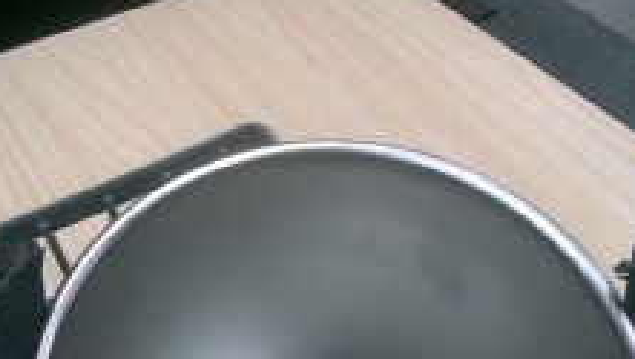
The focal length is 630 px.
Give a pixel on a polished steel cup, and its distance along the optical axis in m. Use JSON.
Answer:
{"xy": [340, 308], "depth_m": 0.111}

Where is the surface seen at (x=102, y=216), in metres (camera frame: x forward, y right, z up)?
(0.312, -0.110, -0.019)

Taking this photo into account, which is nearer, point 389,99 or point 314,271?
point 314,271

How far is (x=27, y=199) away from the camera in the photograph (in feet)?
1.050

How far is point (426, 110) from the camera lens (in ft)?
1.243

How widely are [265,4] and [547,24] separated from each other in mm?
1342

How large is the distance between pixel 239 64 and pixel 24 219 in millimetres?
249

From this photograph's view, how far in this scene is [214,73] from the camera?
1.312 ft

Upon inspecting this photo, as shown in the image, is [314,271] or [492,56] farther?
[492,56]

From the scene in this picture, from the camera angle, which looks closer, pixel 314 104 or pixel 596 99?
pixel 314 104

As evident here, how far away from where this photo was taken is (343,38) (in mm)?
430

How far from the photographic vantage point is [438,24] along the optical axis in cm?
44.4

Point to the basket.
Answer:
[139, 179]

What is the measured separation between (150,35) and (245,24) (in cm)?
6.6

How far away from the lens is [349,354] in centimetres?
11.4

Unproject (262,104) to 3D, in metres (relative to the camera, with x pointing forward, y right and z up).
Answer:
(0.378, -0.033, 0.044)

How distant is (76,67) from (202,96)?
0.092 metres

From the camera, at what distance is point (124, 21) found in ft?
1.445

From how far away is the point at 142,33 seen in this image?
42.9 cm
